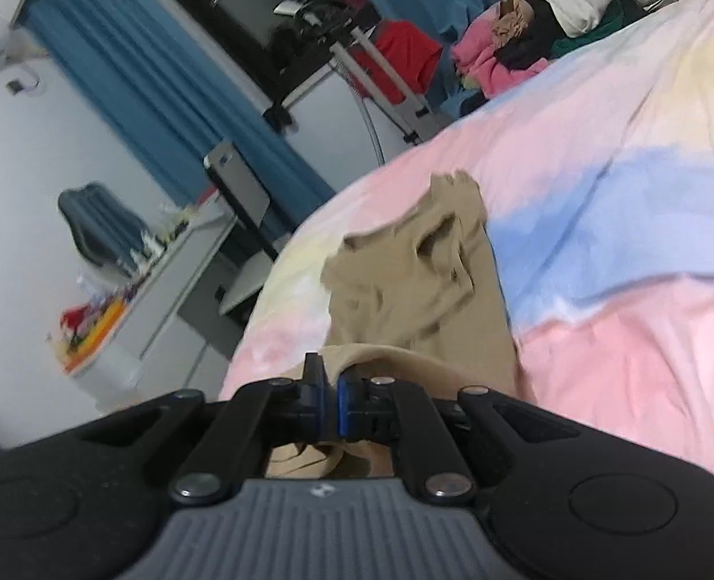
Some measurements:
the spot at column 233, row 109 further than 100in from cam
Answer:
No.
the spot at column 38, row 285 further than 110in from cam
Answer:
No.
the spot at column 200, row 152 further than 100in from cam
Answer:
No.
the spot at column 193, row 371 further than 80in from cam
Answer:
No.
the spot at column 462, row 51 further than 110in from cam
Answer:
No.
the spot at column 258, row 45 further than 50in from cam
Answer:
Yes.
